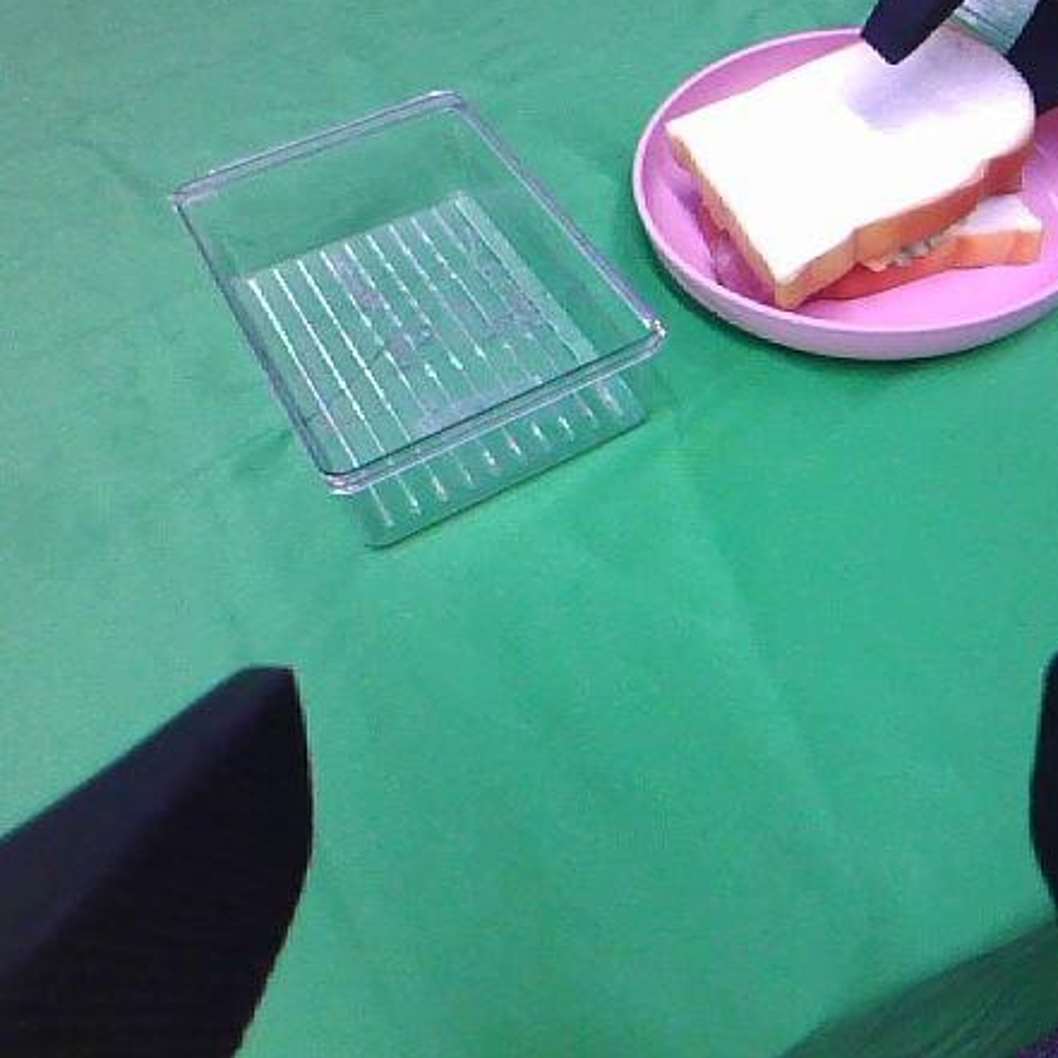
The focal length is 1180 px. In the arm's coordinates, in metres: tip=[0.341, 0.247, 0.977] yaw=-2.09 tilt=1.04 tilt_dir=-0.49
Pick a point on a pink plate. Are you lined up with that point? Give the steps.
Pink plate: pixel (972, 305)
Going straight down, the gripper lands: below the image
Gap right in the image ≈ 0.123 m
Gap up in the image ≈ 0.302 m
Image right, in the arm's axes = (cos(yaw), sin(yaw)) = (cos(-2.09), sin(-2.09)) = (-0.496, -0.868)
Image up, in the arm's axes = (-sin(yaw), cos(yaw)) = (0.868, -0.496)
Move = gap right × image right + gap up × image up = 0.123 × (-0.496, -0.868) + 0.302 × (0.868, -0.496) = (0.201, -0.257) m
Goal = tip + move = (0.341, 0.247) + (0.201, -0.257) = (0.542, -0.010) m
Length of the move = √(0.201² + (-0.257)²) = 0.326 m
Lined up (within 0.02 m)? 0.326 ≥ 0.02, so no
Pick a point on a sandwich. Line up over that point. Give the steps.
Sandwich: pixel (860, 173)
Going straight down, the gripper lands: below the image
Gap right in the image ≈ 0.076 m
Gap up in the image ≈ 0.339 m
Image right, in the arm's axes = (cos(yaw), sin(yaw)) = (cos(-2.09), sin(-2.09)) = (-0.496, -0.868)
Image up, in the arm's axes = (-sin(yaw), cos(yaw)) = (0.868, -0.496)
Move = gap right × image right + gap up × image up = 0.076 × (-0.496, -0.868) + 0.339 × (0.868, -0.496) = (0.257, -0.234) m
Goal = tip + move = (0.341, 0.247) + (0.257, -0.234) = (0.598, 0.013) m
Length of the move = √(0.257² + (-0.234)²) = 0.348 m
Lined up before moving (within 0.02 m)? 0.348 ≥ 0.02, so no
